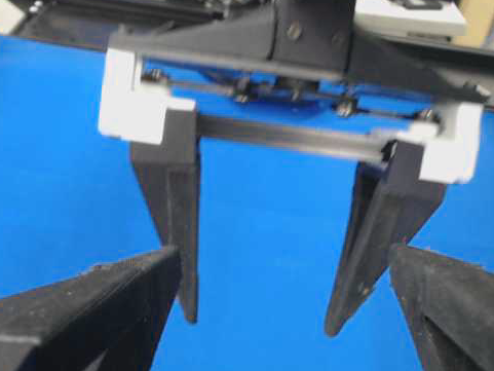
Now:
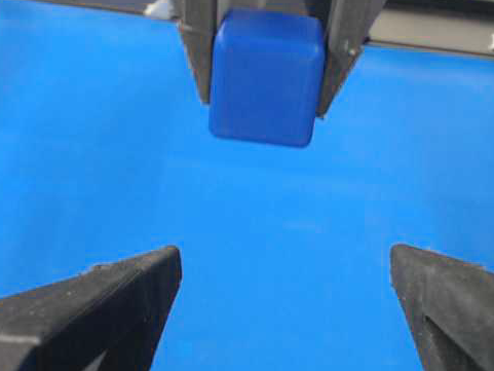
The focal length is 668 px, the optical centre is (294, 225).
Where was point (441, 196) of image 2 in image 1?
[424, 239]
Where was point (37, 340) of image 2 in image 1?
on the gripper
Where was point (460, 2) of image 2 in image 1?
[444, 53]
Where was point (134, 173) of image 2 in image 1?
[126, 209]
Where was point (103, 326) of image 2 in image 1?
on the gripper
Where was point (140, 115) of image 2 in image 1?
hidden
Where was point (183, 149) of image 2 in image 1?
hidden
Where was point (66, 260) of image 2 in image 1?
hidden
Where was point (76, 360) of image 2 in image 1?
on the gripper
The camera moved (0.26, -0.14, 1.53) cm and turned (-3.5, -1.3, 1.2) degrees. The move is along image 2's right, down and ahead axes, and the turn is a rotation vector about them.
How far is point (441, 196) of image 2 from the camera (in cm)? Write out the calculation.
In image 1: (424, 239)
Lens distortion: small
Without the rotation = (424, 239) rotated by (3.5, 1.3, -1.2) degrees = (440, 195)
Disparity in x = 440 - 441 = -1 px, too small to triangulate
Depth: about 59.3 cm
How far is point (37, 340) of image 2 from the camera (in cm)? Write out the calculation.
In image 1: it moves with the camera, so can't triangulate
Depth: about 8.9 cm
